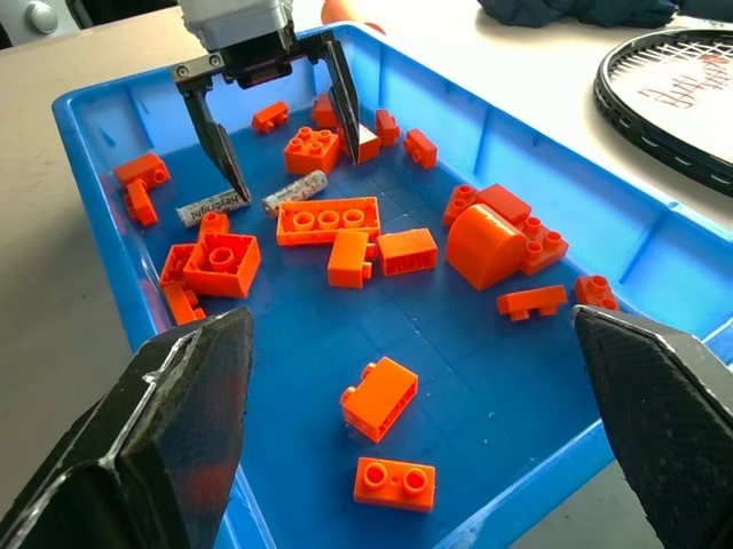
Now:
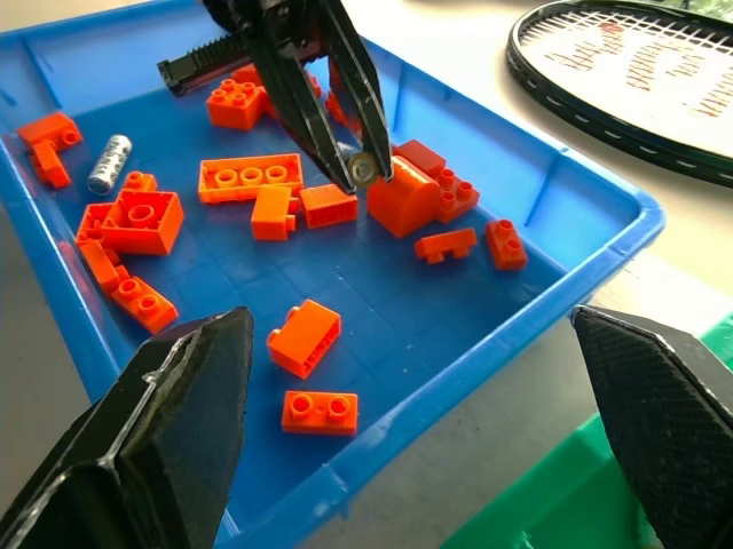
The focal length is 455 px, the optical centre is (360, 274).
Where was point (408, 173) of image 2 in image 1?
[493, 224]
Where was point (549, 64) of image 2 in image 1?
[643, 101]
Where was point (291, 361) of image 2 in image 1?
[365, 424]
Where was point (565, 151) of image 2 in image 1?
[674, 206]
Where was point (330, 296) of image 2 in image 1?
[406, 352]
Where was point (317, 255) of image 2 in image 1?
[394, 306]
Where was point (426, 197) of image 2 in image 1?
[510, 247]
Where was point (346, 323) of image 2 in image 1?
[423, 383]
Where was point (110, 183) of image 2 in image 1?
[195, 223]
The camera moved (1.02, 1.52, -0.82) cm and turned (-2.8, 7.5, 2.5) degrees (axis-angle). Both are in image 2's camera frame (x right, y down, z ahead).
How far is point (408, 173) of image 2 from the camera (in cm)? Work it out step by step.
Same point in image 1: (493, 224)
Lens distortion: small
Without the rotation = (493, 224) rotated by (2.8, -7.5, -2.5) degrees = (428, 199)
Shift in y = 199 - 173 = 26 px
Pixels from centre = 199 - 274 = -75 px
Depth = (focal length * move down - pixels from centre * move ahead) / shift = (455 * 1.52 - (-75) * (-0.82)) / 26 = (691.6 - 61.5) / 26 = 630.1 / 26 = 24.2 cm
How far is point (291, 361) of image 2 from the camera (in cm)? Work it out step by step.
Same point in image 1: (365, 424)
Lens distortion: small
Without the rotation = (365, 424) rotated by (2.8, -7.5, -2.5) degrees = (312, 401)
Shift in y = 401 - 361 = 40 px
Pixels from centre = 401 - 274 = 127 px
Depth = (focal length * move down - pixels from centre * move ahead) / shift = (455 * 1.52 - 127 * (-0.82)) / 40 = (691.6 - (-104.14)) / 40 = 795.74 / 40 = 19.9 cm
